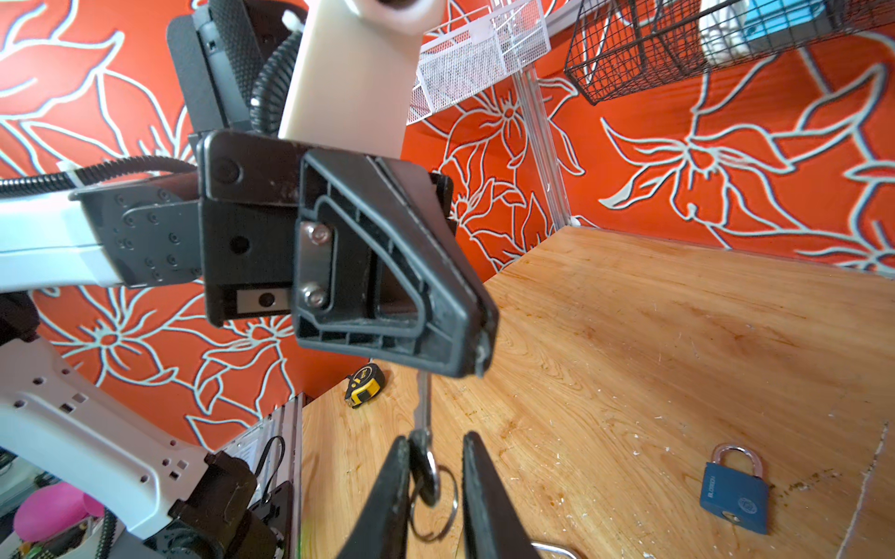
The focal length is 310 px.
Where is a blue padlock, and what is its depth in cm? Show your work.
Location: (734, 492)
Edges: (732, 522), (743, 447)
Span in the image = √((743 - 732)² + (522 - 447)²) = 76 px
True span ≈ 6.6 cm
Depth = focal length × true span / span in the image = 310 × 6.6 / 76 = 26.9 cm
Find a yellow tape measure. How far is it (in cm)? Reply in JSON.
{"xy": [368, 381], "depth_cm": 54.4}
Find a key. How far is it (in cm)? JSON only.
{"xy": [424, 468], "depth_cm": 8.9}
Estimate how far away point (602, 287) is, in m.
0.537
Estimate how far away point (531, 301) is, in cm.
58.9
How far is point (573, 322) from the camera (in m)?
0.497
